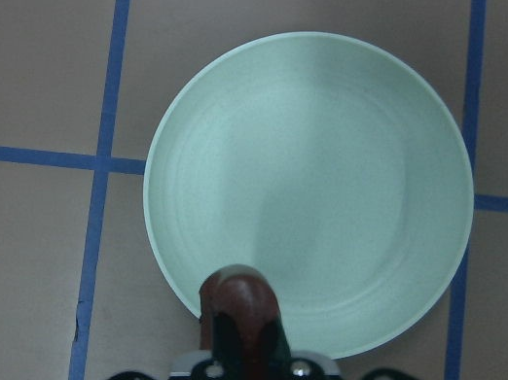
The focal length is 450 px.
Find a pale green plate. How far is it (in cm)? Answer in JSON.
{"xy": [313, 180], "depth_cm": 29.4}
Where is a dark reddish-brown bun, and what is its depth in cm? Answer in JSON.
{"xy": [237, 298], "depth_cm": 13.8}
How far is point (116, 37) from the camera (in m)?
0.31
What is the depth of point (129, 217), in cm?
29.9
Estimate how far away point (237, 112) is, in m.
0.30
